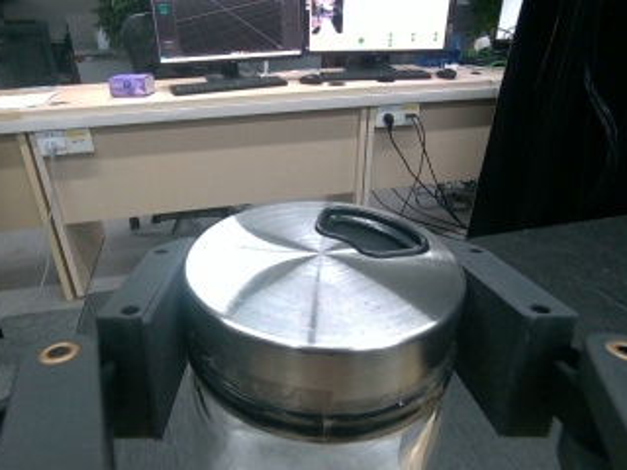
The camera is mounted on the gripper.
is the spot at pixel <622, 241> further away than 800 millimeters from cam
No
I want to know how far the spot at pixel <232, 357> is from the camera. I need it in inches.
About 2.8 inches from the camera.
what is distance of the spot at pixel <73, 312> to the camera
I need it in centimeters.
It's roughly 150.6 centimeters from the lens.
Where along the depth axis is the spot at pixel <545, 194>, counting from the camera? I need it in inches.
About 57.2 inches.
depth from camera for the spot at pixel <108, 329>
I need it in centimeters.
Close to 6.6 centimeters.
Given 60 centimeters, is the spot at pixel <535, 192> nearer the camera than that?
No
